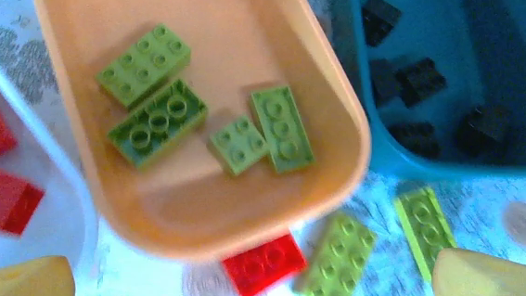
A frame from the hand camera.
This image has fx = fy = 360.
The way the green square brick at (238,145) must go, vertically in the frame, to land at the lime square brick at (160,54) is up.
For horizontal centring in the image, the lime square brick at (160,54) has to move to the right.
